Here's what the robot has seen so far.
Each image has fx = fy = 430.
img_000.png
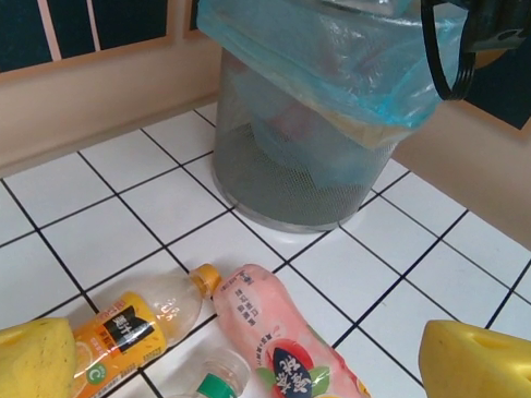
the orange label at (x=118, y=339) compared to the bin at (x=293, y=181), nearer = orange label
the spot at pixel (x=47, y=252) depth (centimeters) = 44.6
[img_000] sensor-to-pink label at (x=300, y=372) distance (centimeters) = 35.2
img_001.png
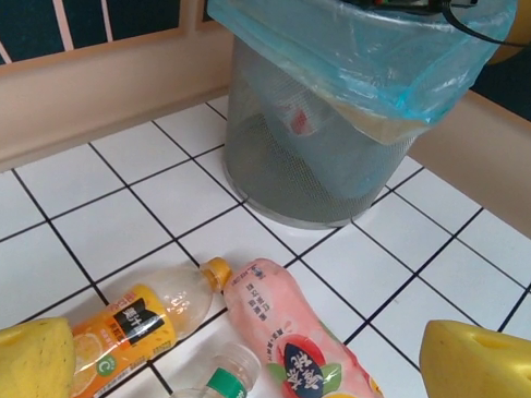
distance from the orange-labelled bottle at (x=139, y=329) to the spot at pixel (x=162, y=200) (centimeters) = 20.3
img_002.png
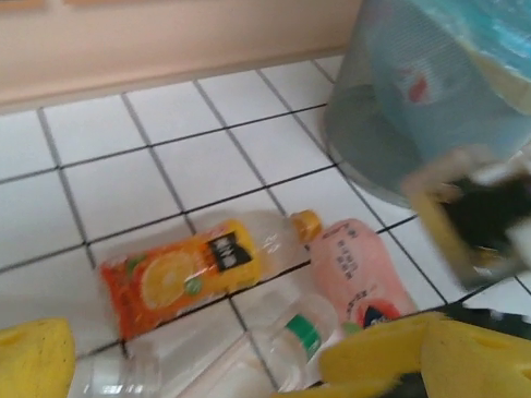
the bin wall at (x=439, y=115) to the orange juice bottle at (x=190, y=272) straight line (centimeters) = 25.8
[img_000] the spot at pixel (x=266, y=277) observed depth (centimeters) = 40.3
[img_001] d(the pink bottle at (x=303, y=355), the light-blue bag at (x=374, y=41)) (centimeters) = 24.9
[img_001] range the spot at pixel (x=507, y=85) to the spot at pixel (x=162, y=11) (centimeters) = 48.7
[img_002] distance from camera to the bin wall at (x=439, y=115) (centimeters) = 39.2
